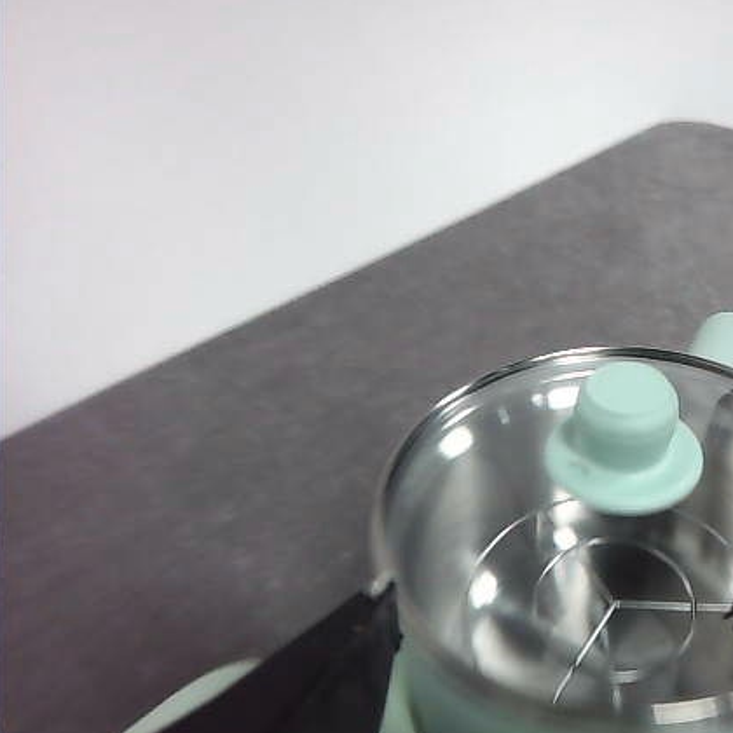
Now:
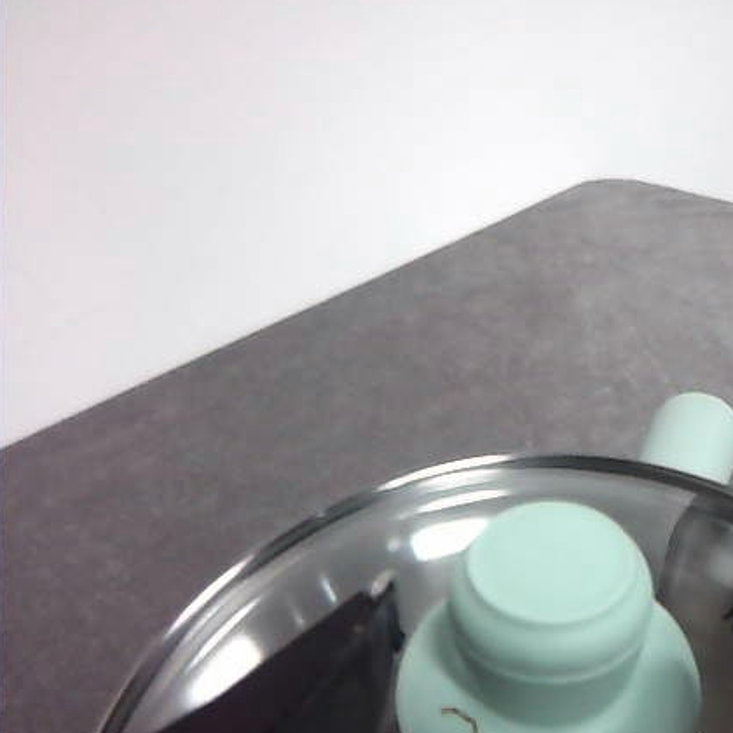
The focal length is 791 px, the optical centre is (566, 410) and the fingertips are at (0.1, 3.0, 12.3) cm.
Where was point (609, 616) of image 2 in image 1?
[656, 413]
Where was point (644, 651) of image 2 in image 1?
[673, 438]
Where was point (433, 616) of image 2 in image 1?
[565, 426]
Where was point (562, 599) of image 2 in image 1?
[633, 407]
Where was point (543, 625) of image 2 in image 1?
[623, 415]
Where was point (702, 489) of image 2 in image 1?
[724, 372]
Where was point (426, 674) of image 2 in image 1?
[559, 449]
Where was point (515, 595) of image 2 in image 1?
[610, 406]
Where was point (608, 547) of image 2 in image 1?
[656, 383]
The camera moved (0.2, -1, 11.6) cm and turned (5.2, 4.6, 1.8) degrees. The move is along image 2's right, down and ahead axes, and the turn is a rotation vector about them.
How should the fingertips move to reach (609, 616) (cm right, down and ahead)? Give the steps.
Match in image 1: (656, 413)
Lens distortion: small
With the camera's turn undone = (656, 413) rotated by (-5.2, -4.6, -1.8) degrees = (594, 483)
Disparity in y = 483 - 616 = -133 px
Pixels from centre = 483 - 410 = 73 px
Depth = (focal length · move down - pixels from centre · move ahead) / disparity = (791 · (-1) - 73 · 11.6) / (-133) = (-791 - 846.8) / (-133) = -1637.8 / (-133) = 12.3 cm
Right of the camera = (x - centre x) · depth / focal length = (609 - 566) · 12.3 / 791 = 0.7 cm
Down from the camera = (y - centre y) · depth / focal length = (616 - 410) · 12.3 / 791 = 3.2 cm
Offset = (right, down, depth) - fingertips = (0.7, 3.2, 12.3) - (0.1, 3.0, 12.3) = (0.6, 0.2, 0.0) cm
Between the fingers? yes
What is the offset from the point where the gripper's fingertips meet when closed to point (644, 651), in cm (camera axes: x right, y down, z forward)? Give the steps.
Match in image 1: (673, 438)
Lens distortion: small
With the camera's turn undone = (673, 438) rotated by (-5.2, -4.6, -1.8) degrees = (611, 507)
Disparity in y = 507 - 651 = -144 px
Pixels from centre = 507 - 410 = 97 px
Depth = (focal length · move down - pixels from centre · move ahead) / disparity = (791 · (-1) - 97 · 11.6) / (-144) = (-791 - 1125.2) / (-144) = -1916.2 / (-144) = 13.3 cm
Right of the camera = (x - centre x) · depth / focal length = (644 - 566) · 13.3 / 791 = 1.3 cm
Down from the camera = (y - centre y) · depth / focal length = (651 - 410) · 13.3 / 791 = 4.1 cm
Offset = (right, down, depth) - fingertips = (1.3, 4.1, 13.3) - (0.1, 3.0, 12.3) = (1.2, 1.1, 1.0) cm
Between the fingers? maybe
